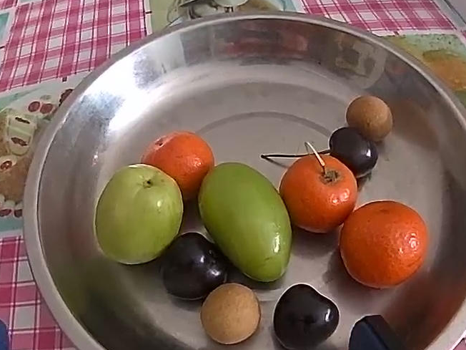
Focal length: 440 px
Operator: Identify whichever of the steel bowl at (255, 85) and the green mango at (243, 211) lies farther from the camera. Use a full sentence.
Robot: Of the steel bowl at (255, 85) and the green mango at (243, 211), the more distant from the viewpoint is the steel bowl.
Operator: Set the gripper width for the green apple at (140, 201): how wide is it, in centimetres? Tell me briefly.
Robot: The green apple at (140, 201) is approximately 3.5 centimetres in width.
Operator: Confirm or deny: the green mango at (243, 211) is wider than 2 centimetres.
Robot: yes
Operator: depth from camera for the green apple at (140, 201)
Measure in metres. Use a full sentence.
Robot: The green apple at (140, 201) lies at roughly 0.173 metres from the camera.
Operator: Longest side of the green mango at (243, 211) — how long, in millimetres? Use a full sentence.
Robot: Measured end to end, the green mango at (243, 211) is approximately 53 millimetres.
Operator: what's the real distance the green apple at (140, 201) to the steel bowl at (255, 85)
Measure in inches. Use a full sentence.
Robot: The distance from the green apple at (140, 201) to the steel bowl at (255, 85) is 5.1 inches.
